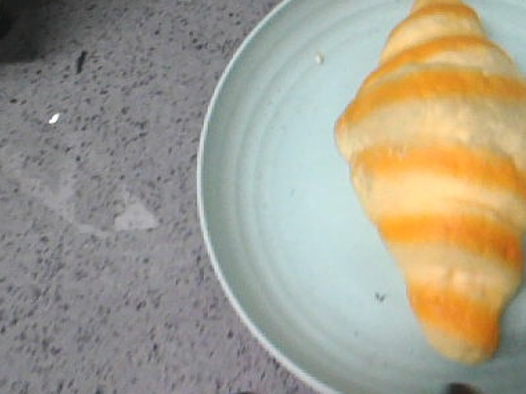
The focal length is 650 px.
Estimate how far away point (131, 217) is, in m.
0.284
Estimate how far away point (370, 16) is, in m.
0.297
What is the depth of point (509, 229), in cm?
24.2
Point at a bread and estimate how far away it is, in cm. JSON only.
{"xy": [442, 133], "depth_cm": 23.6}
